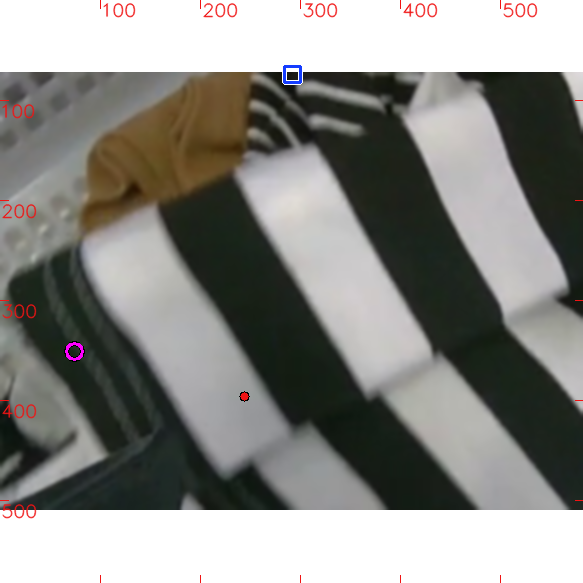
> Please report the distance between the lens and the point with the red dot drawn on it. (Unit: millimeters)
Approx. 196 millimeters.
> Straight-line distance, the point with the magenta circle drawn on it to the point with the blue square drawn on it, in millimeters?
Approx. 101 millimeters.
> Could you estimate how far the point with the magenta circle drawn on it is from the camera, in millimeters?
Approx. 198 millimeters.
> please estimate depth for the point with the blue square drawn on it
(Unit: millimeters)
Approx. 247 millimeters.
